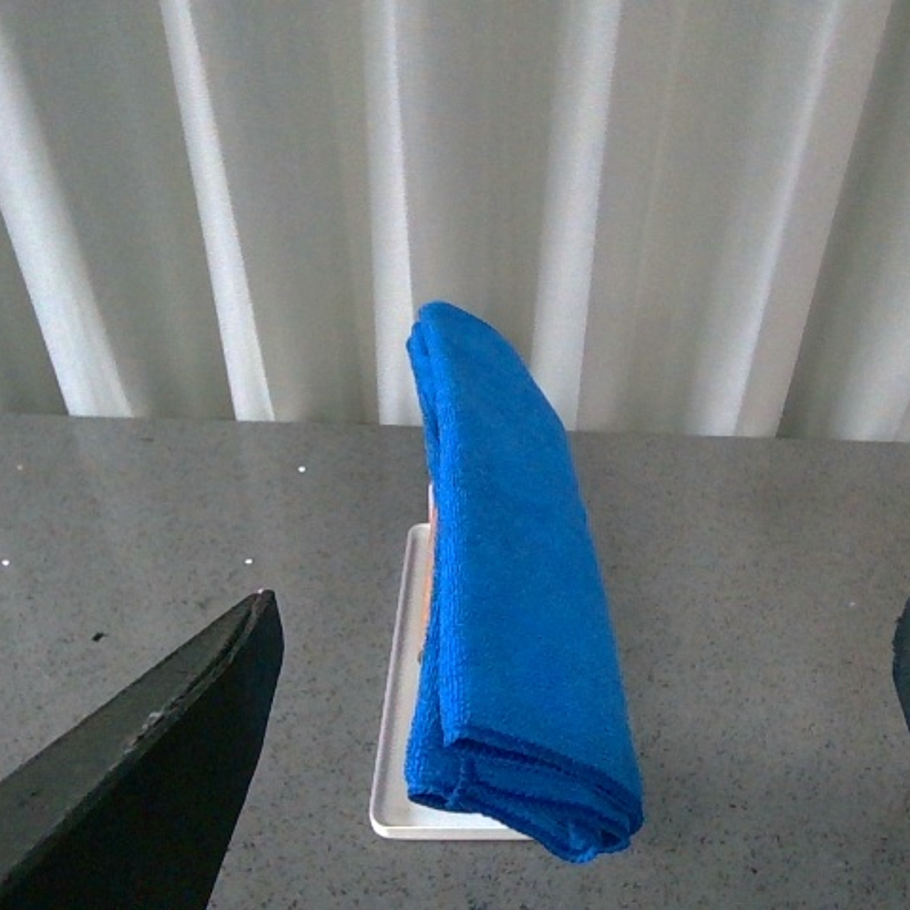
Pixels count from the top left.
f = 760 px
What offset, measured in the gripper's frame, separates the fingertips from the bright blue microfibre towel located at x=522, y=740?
5 mm left, 147 mm down, 105 mm forward
